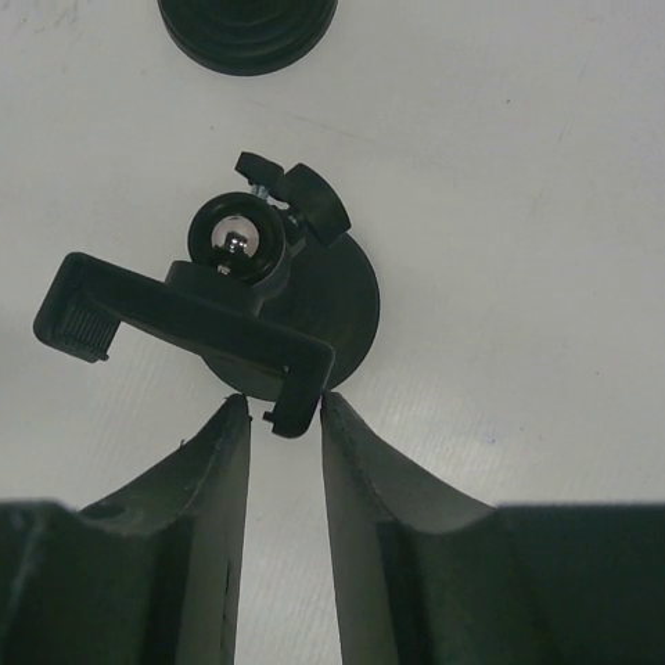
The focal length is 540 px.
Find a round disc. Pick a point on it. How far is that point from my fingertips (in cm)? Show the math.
Where the fingertips would meet: at (283, 403), depth ≈ 14.9 cm
Round disc: at (238, 38), depth ≈ 32.3 cm
Ahead = object depth - fingertip depth = 32.3 - 14.9 = 17.4 cm
Right of the fingertips ≈ -2.8 cm
Down from the fingertips ≈ -19.9 cm
Total distance = √(ahead² + right² + down²) = √(17.4² + (-2.8)² + (-19.9)²) = 26.6 cm
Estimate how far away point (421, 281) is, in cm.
32.2
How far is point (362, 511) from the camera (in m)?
0.073
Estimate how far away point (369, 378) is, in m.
0.319
